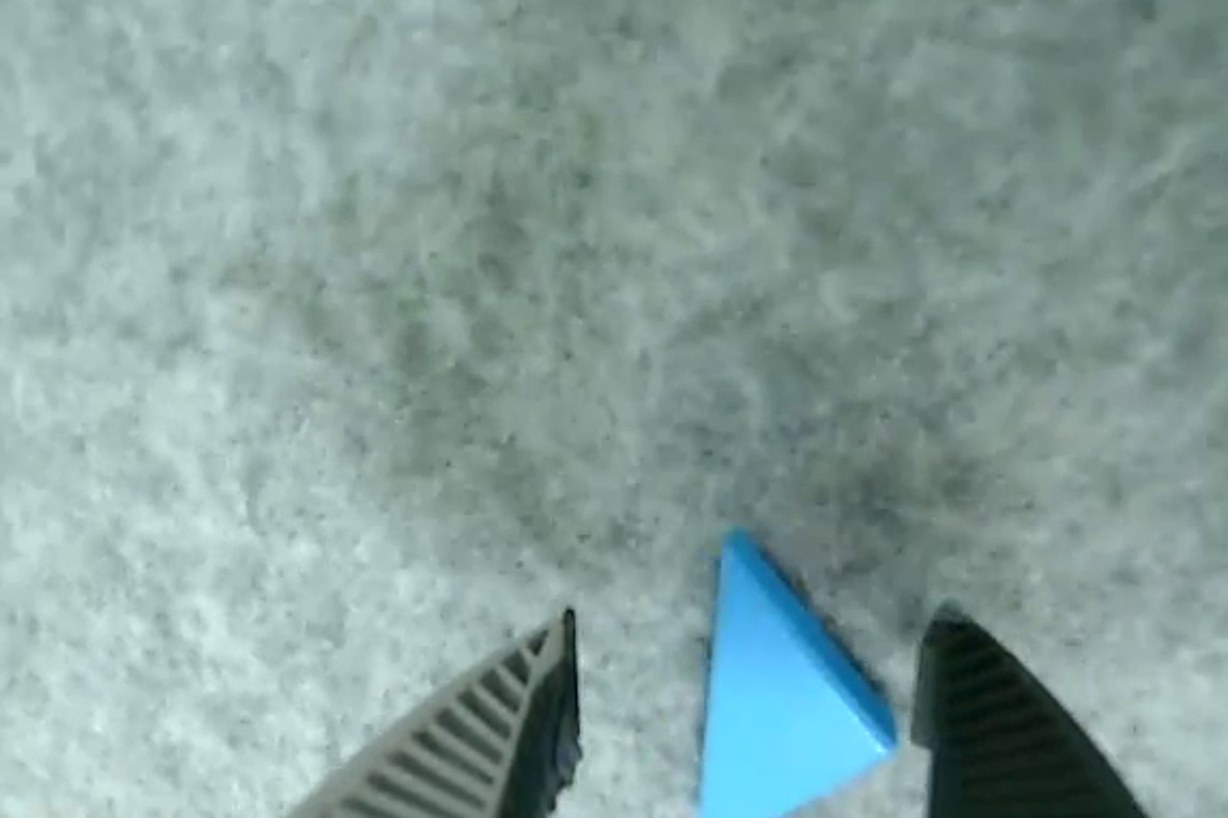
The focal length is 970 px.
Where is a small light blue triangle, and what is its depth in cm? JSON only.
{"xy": [778, 711], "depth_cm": 12.9}
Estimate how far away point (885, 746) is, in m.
0.128
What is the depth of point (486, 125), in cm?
11.5
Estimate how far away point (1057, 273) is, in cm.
10.6
